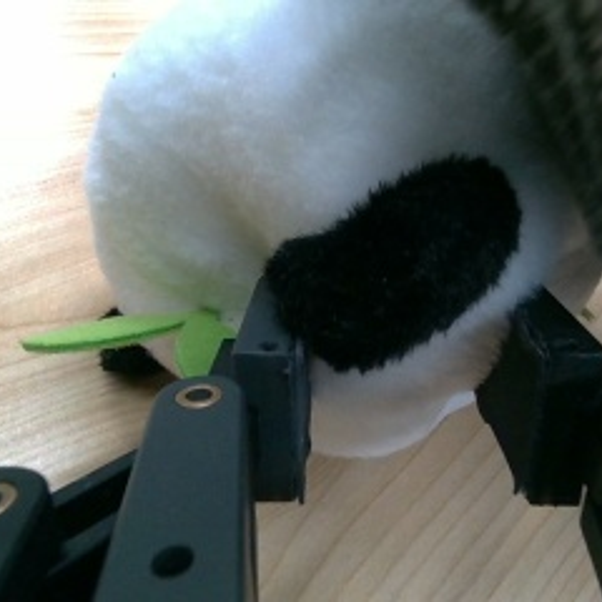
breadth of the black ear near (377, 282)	27 mm
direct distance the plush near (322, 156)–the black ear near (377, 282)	24 mm
